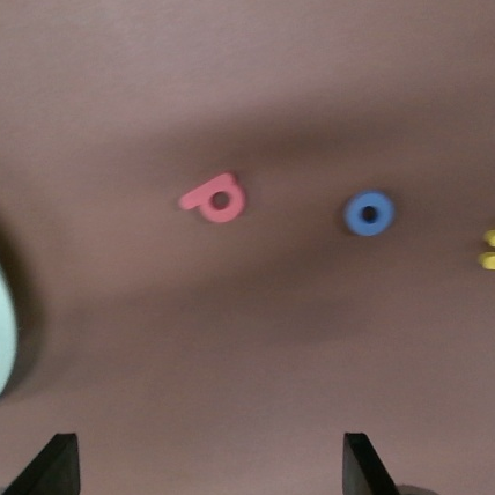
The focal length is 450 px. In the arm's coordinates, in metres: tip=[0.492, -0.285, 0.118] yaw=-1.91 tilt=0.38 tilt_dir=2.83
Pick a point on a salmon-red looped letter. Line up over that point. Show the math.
Salmon-red looped letter: at (215, 199)
Where the gripper would land: (220, 284)
Error right in the picture ≈ 0.000 m
Error up in the picture ≈ 0.053 m
Picture right, in the arm's axes = (cos(yaw), sin(yaw)) = (cos(-1.91), sin(-1.91)) = (-0.333, -0.943)
Picture up, in the arm's axes = (-sin(yaw), cos(yaw)) = (0.943, -0.333)
Move = error right × picture right + error up × picture up = 0.000 × (-0.333, -0.943) + 0.053 × (0.943, -0.333) = (0.050, -0.018) m
Target = tip + move = (0.492, -0.285) + (0.050, -0.018) = (0.542, -0.303) m
Distance to move = √(0.050² + (-0.018)²) = 0.053 m
Already lined up (within 0.02 m)? 0.053 ≥ 0.02, so no
